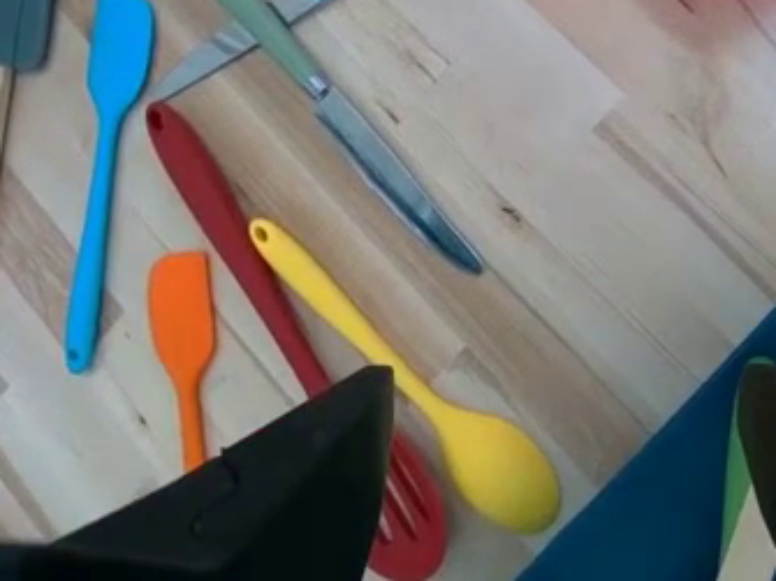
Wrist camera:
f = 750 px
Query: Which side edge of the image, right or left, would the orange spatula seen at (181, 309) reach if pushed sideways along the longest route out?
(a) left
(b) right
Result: (b)
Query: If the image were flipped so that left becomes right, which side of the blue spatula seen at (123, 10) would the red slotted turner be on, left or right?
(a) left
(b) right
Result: (a)
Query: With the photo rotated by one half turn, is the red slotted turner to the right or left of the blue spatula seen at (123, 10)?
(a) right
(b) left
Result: (b)
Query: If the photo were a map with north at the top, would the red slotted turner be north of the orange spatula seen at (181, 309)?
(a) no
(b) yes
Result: (a)
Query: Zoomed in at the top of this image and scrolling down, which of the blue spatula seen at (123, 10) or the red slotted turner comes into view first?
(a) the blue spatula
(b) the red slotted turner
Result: (a)
